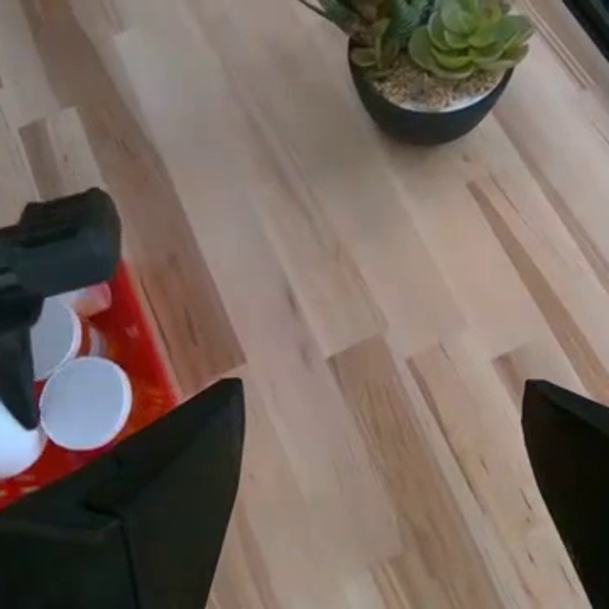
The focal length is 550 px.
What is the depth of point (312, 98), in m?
0.392
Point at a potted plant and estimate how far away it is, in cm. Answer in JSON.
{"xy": [437, 49], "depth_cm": 31.2}
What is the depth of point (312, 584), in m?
0.303
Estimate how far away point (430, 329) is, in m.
0.341
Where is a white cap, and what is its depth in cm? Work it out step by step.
Position in the image: (87, 396)
Edges: (86, 357), (86, 449)
Size in the image = 449 − 357 = 92 px
Real size ≈ 4.4 cm
Distance from the camera = focal length × real size ÷ size in the image = 550 × 4.4 ÷ 92 = 26.3 cm
